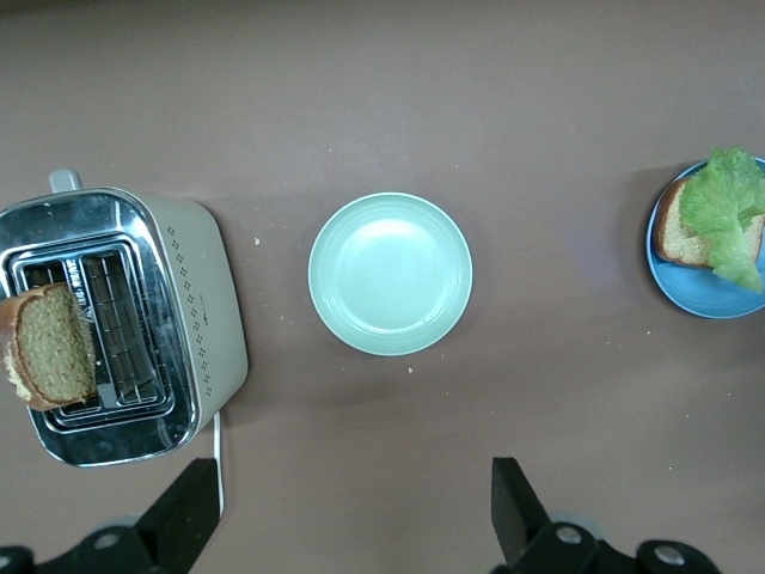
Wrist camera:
Operator: When the toaster is moved to the plate @ (389, 266), does it go right or left in the photo?
Robot: right
Operator: i'm wondering: would 0.1 m forward take the fingertips past the toaster?
Robot: no
